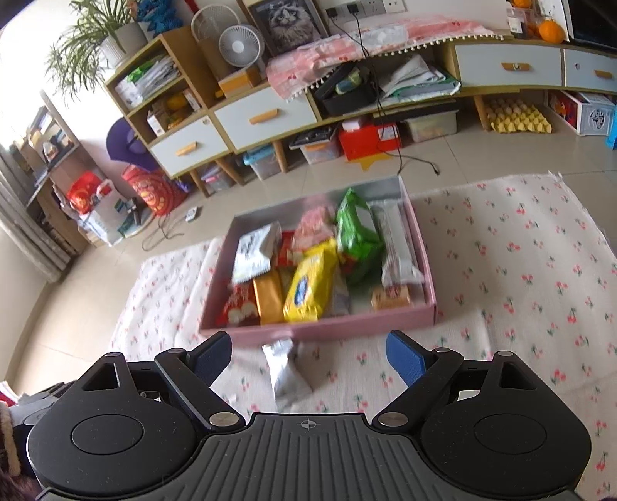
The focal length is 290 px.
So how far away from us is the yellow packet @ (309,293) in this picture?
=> Depth: 27.2 cm.
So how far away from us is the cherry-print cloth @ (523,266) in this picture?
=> Depth: 24.7 cm.
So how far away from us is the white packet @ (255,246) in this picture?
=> Depth: 34.3 cm.
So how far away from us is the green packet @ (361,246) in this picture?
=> Depth: 28.2 cm.
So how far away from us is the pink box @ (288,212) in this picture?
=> Depth: 40.1 cm.
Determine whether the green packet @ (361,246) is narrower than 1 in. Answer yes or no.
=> no
